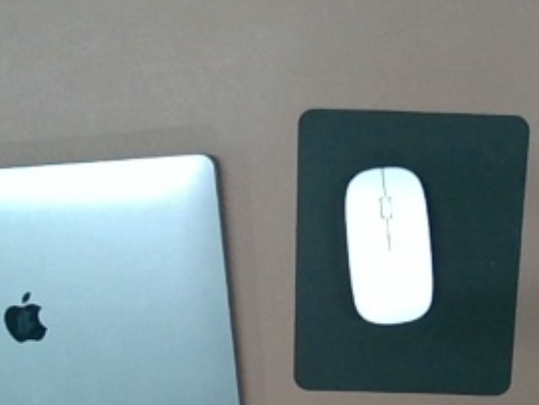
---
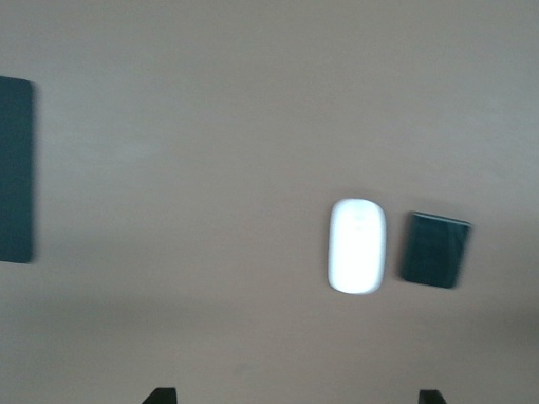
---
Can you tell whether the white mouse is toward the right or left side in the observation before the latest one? Right.
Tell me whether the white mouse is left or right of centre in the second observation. Right.
